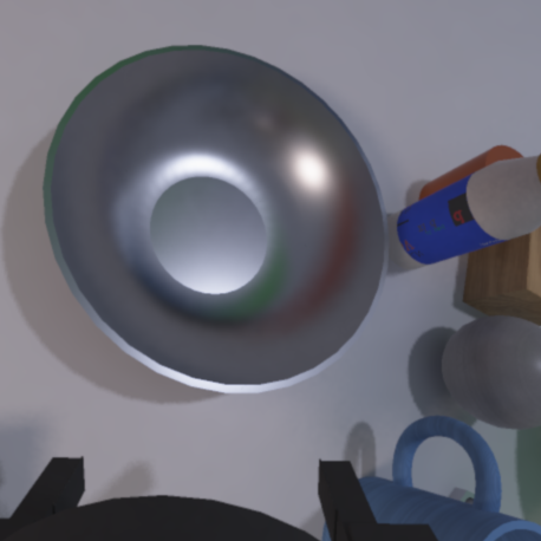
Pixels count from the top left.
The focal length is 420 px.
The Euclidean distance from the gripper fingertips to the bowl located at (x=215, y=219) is 0.15 m.
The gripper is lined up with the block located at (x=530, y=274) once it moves 0.20 m to the right and 0.03 m up.
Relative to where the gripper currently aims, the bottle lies 0.14 m to the right and 0.08 m up.
